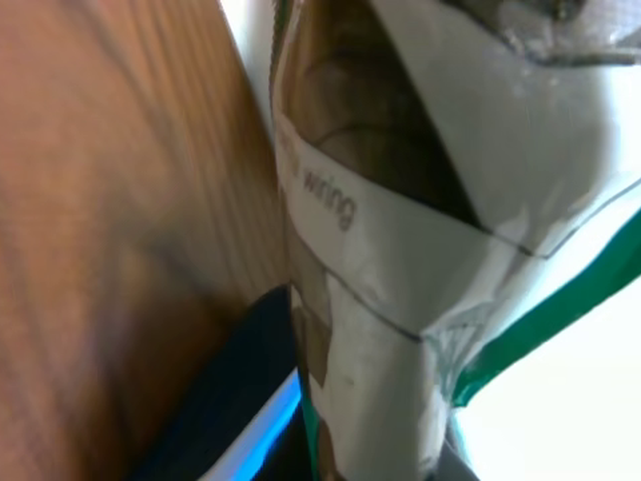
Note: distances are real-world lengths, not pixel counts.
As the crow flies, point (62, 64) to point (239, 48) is 98 mm.
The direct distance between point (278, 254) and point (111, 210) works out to 96 mm.
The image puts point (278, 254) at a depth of 254 mm.
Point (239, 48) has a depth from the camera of 245 mm.
